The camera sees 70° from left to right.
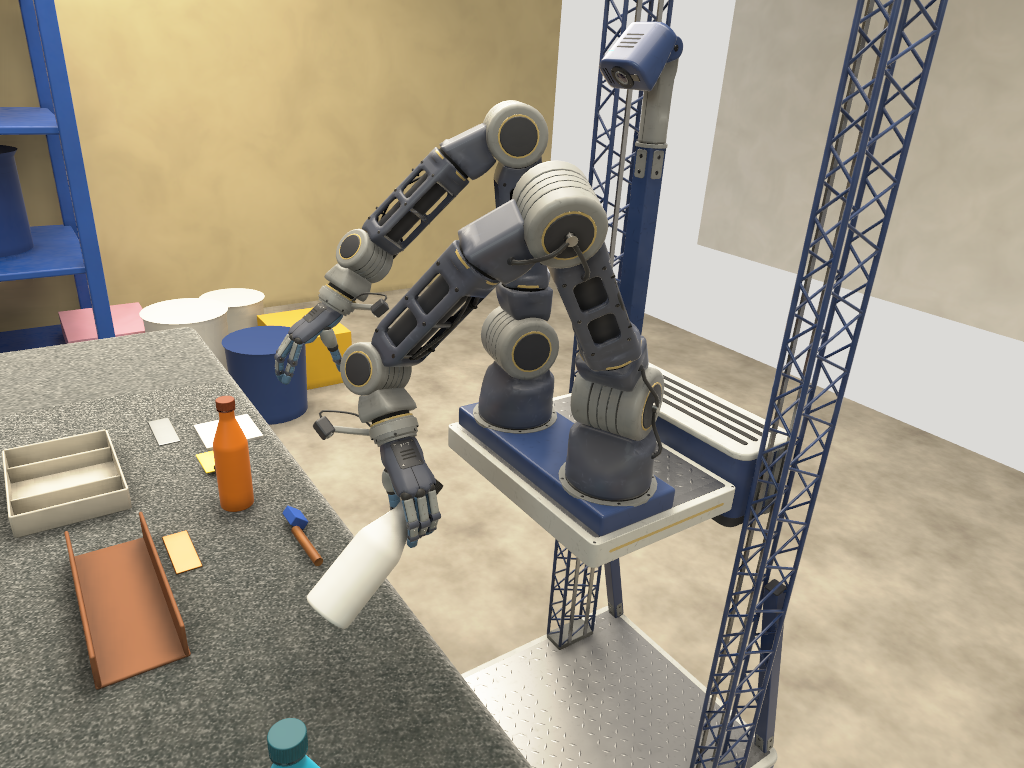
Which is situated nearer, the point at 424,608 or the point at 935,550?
the point at 424,608

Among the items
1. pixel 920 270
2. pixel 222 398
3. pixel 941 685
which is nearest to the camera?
pixel 222 398

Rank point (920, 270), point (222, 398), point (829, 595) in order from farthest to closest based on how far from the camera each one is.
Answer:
point (920, 270)
point (829, 595)
point (222, 398)

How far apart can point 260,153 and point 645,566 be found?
3.477 meters

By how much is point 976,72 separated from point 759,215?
198.3cm

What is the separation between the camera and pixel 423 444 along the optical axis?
328.8 centimetres

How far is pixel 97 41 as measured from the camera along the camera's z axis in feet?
12.565

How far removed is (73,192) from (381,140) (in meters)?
2.190

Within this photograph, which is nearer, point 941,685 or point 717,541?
point 941,685

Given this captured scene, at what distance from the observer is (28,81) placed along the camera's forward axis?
12.236ft

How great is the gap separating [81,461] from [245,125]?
3.483 meters

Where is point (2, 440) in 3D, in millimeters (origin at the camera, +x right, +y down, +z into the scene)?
(-1081, 120, 1542)

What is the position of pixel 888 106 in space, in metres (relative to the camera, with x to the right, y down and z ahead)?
(2.850, -2.101, 5.503)

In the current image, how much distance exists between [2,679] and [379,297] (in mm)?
4349

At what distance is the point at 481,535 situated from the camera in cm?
268.8

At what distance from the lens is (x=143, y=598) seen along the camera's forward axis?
1.123 meters

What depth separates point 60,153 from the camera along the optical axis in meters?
3.806

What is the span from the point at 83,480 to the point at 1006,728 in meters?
2.403

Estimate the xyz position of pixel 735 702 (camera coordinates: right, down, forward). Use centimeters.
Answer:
(48.7, 69.4, 158.3)

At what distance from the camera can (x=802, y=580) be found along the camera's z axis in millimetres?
2548

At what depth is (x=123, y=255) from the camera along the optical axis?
4273 millimetres

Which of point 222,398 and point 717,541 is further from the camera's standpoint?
point 717,541

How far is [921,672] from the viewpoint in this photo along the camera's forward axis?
2182mm
